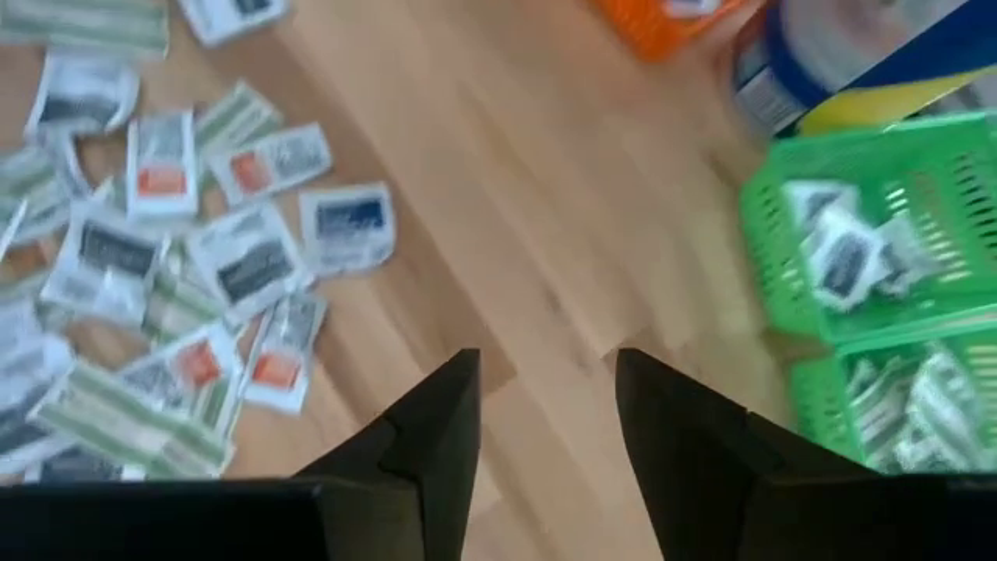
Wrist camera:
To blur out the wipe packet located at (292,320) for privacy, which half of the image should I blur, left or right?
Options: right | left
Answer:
left
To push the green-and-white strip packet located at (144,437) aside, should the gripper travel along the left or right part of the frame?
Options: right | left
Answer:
left
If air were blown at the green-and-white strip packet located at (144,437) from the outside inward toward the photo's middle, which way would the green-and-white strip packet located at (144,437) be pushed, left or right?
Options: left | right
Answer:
right
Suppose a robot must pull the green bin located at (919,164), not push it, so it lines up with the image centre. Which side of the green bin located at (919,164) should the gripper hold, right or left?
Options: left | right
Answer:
left
